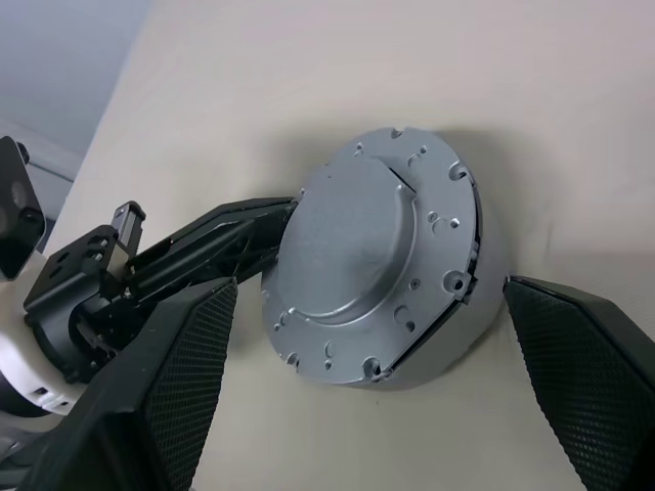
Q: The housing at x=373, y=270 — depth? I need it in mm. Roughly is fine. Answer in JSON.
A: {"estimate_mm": 115}
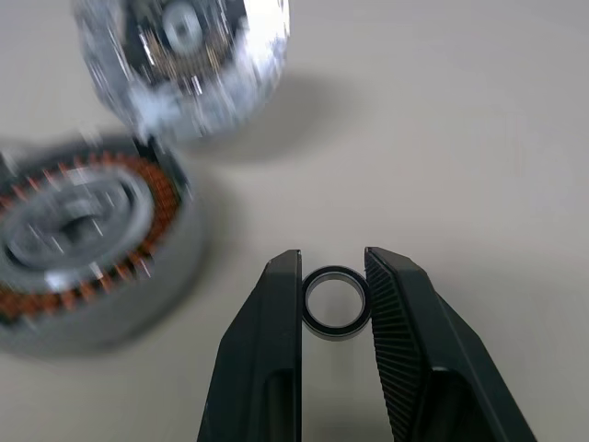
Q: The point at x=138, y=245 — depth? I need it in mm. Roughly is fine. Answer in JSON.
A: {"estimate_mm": 121}
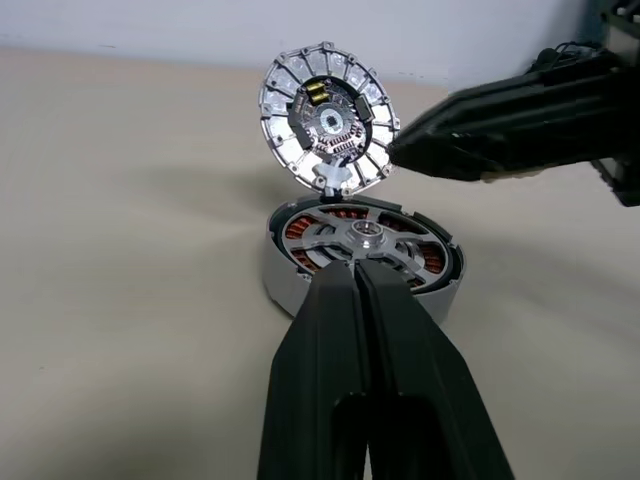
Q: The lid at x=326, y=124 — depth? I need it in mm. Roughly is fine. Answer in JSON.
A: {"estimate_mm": 225}
